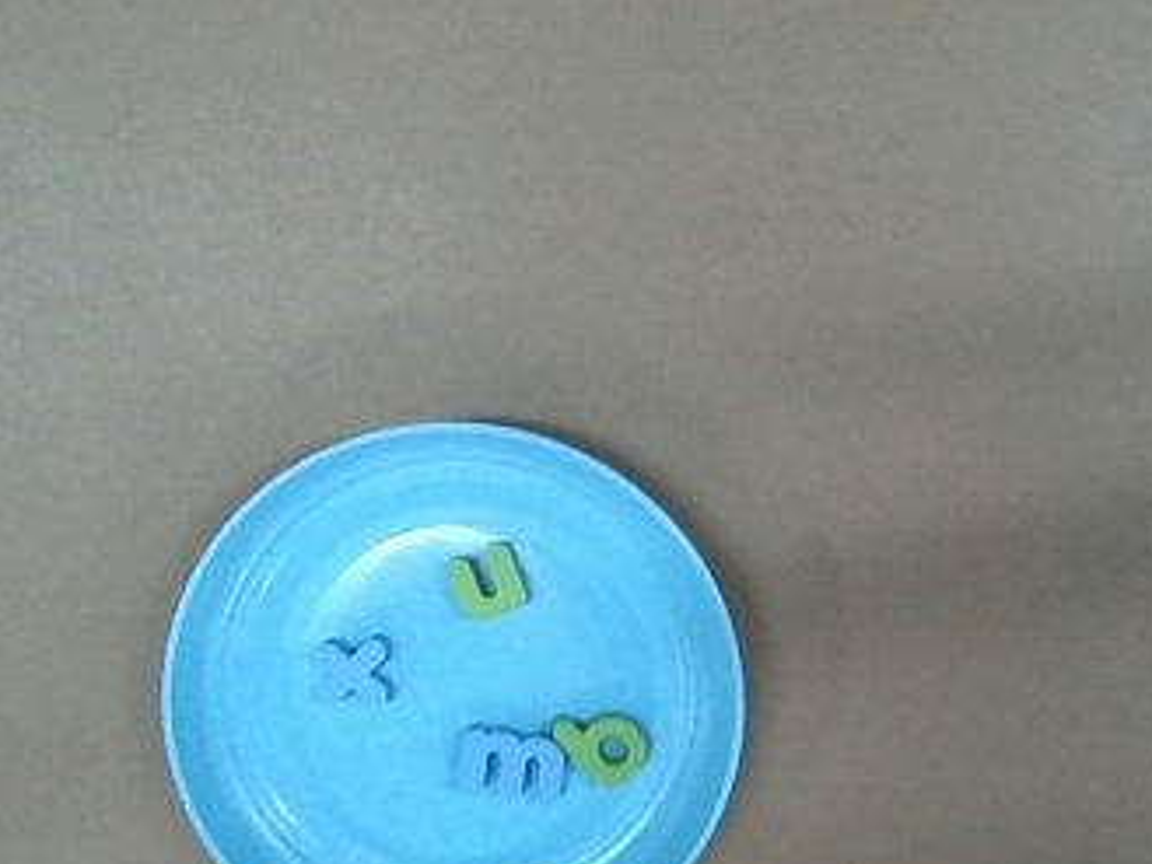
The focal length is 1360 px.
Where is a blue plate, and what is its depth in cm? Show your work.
Position in the image: (453, 687)
Endpoints: (166, 703), (744, 703)
Apparent span = 744 − 166 = 578 px
True span ≈ 20.0 cm
Depth = focal length × true span ÷ apparent span = 1360 × 20.0 ÷ 578 = 47.1 cm
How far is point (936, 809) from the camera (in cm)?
50.6
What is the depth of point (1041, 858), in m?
0.510
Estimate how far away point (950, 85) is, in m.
0.471
